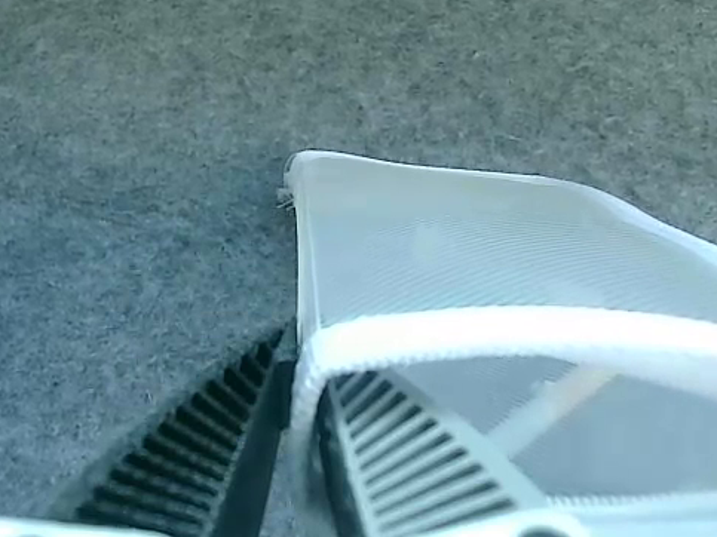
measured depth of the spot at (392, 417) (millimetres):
105
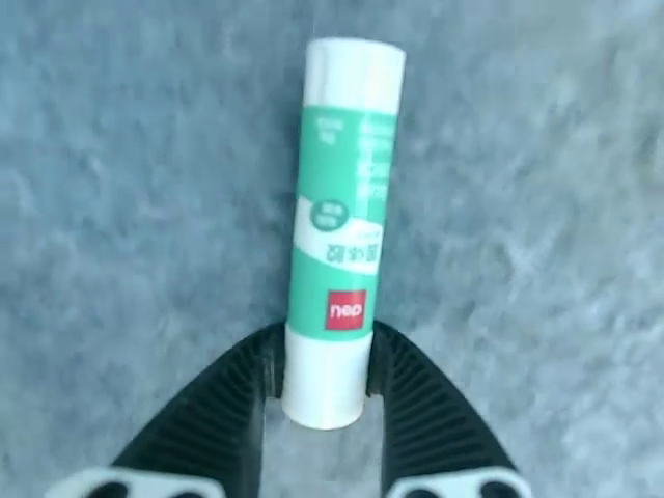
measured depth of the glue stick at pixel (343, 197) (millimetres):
99
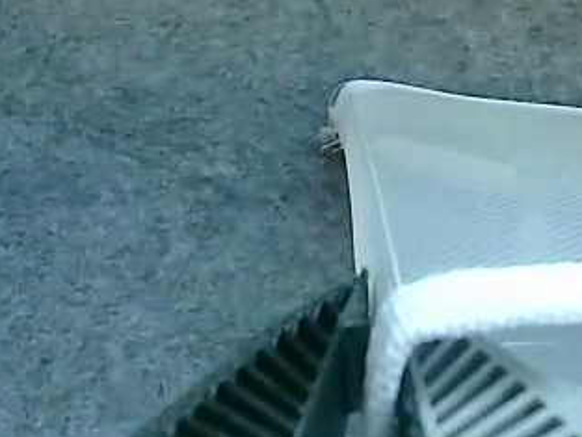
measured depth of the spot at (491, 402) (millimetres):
103
